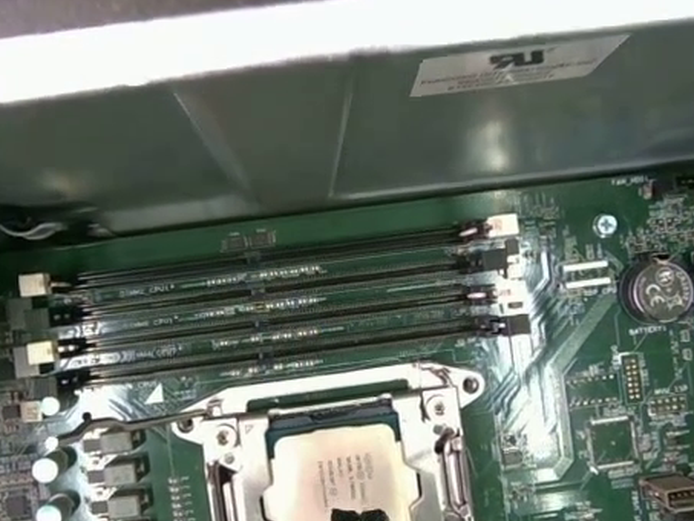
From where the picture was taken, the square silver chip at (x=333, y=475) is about 7.4 in away.
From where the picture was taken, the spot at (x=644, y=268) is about 7.9 in away.
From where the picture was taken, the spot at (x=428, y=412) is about 7.6 in away.
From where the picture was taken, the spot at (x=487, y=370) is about 7.9 in away.
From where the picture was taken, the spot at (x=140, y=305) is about 7.6 in away.
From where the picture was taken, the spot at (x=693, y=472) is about 8.0 in away.
